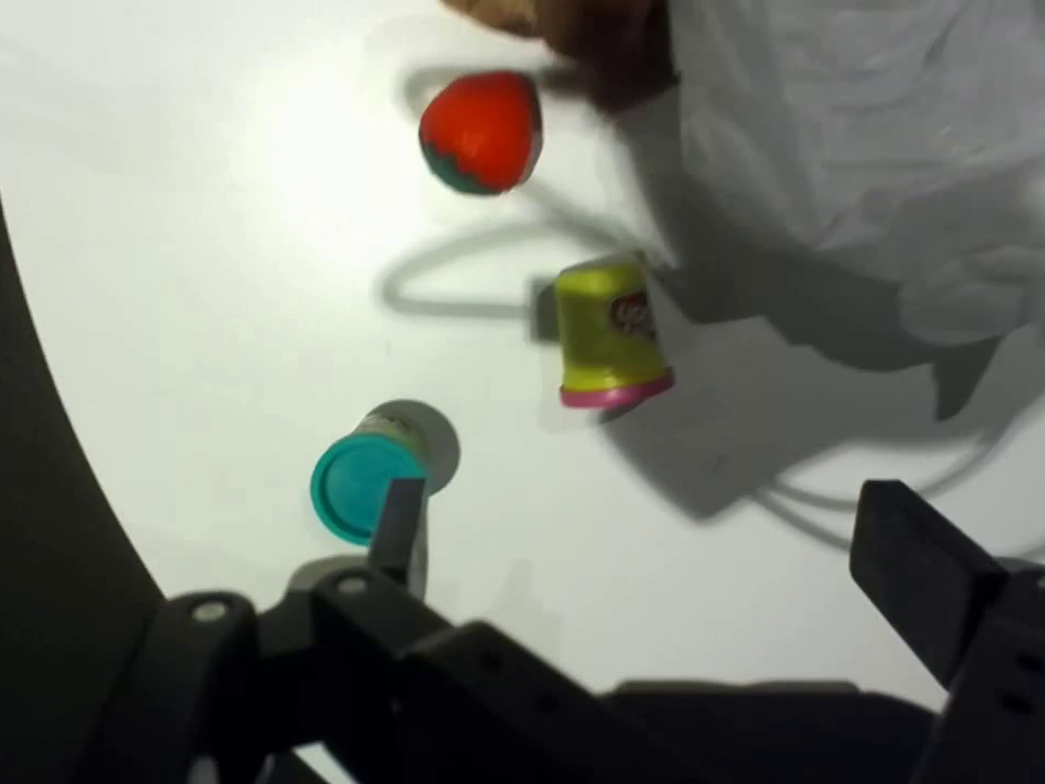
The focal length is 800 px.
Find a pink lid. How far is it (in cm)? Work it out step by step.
Location: (616, 394)
Edge pixels: (561, 402), (671, 386)
Span in pixels = √((671 − 561)² + (402 − 386)²) = 111 px
Physical span ≈ 4.7 cm
Depth = focal length × physical span ÷ span in pixels = 800 × 4.7 ÷ 111 = 33.9 cm
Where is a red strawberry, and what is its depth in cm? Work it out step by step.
Location: (482, 130)
Edge pixels: (480, 72), (480, 195)
Span in pixels = 195 − 72 = 123 px
Physical span ≈ 4.9 cm
Depth = focal length × physical span ÷ span in pixels = 800 × 4.9 ÷ 123 = 31.9 cm
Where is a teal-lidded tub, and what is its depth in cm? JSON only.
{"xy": [359, 484], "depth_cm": 34.1}
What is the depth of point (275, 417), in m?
0.394
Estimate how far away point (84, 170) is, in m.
0.357
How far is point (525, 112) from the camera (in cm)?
30.9
